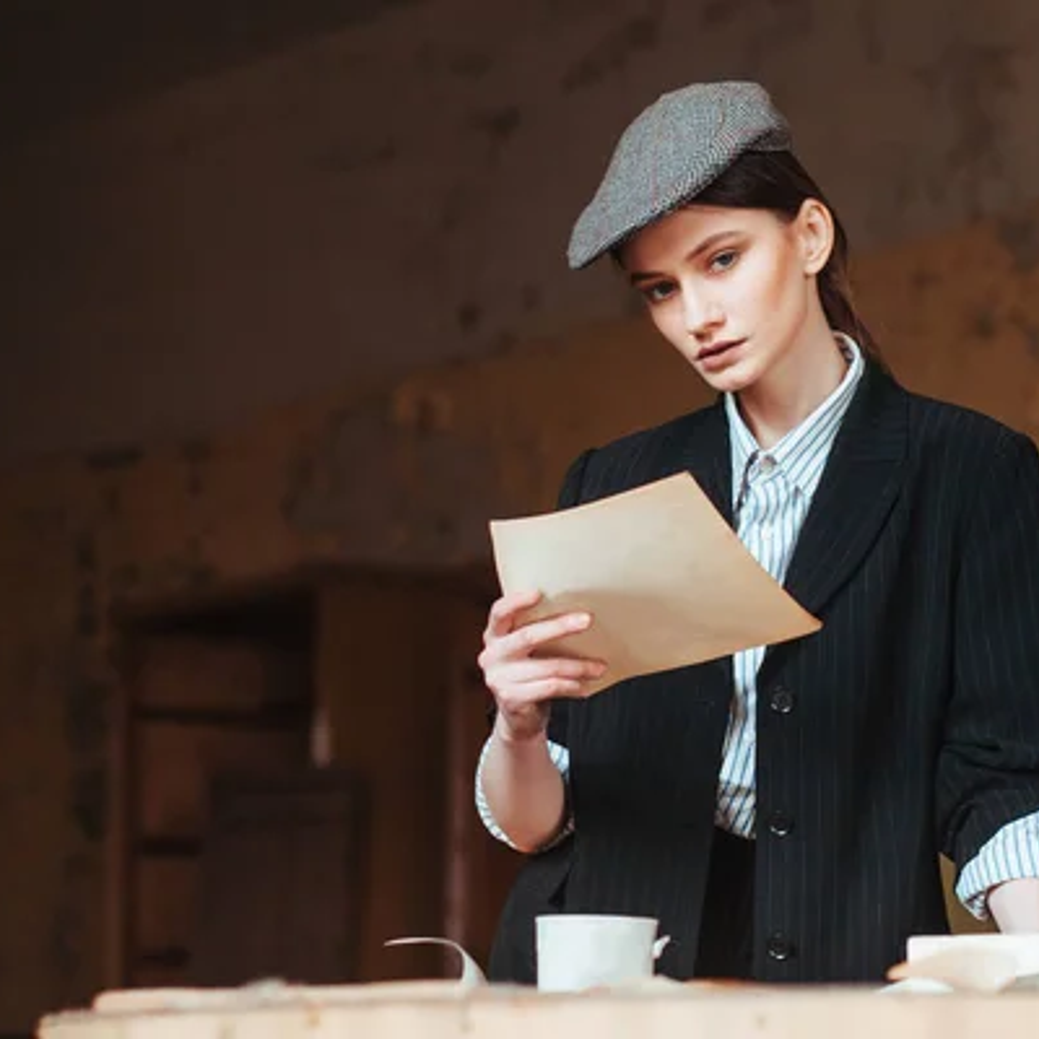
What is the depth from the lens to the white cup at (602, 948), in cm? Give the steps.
Opposite edges: (534, 944), (668, 944)
True size across the line of sight ~ 10.3 cm
Size in the image = 668 - 534 = 134 px
Focal length ~ 3550 px
Distance = focal length * true size / size in the image = 3550 * 10.3 / 134 = 272.9 cm
